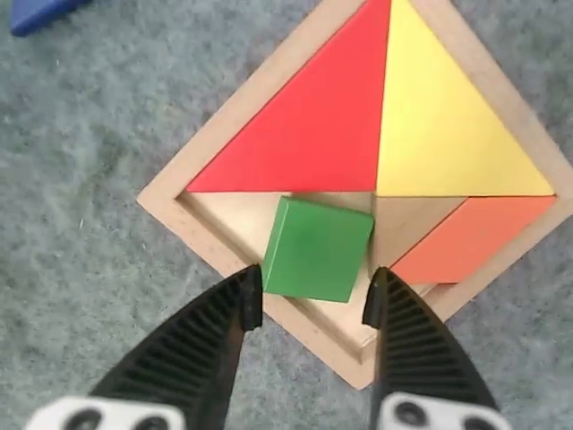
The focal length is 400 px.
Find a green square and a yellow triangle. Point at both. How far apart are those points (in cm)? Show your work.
Green square: at (318, 250), depth: about 15.2 cm
Yellow triangle: at (448, 125), depth: about 14.3 cm
Difference in the image plane: about 6.4 cm
Depth difference = 15.2 - 14.3 = 0.9 cm
Straight-line distance = sqrt(difference in the image plane^2 + depth difference^2) = sqrt(6.4^2 + 0.9^2) = 6.5 cm
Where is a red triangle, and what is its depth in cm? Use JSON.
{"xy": [304, 125], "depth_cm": 13.9}
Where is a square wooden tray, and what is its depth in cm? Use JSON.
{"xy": [167, 200], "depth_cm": 14.4}
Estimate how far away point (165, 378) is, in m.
0.083
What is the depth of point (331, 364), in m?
0.169
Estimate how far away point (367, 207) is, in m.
0.156
